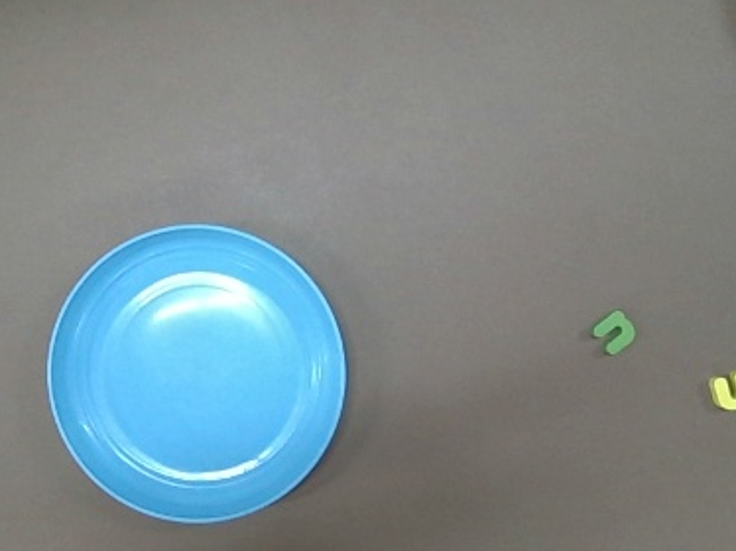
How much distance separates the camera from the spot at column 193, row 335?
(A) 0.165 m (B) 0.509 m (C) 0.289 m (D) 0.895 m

B

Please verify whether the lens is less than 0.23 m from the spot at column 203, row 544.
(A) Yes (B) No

B

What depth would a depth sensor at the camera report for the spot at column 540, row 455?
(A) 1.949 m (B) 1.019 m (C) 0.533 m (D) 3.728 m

C

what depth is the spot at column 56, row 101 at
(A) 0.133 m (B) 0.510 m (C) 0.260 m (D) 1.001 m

B

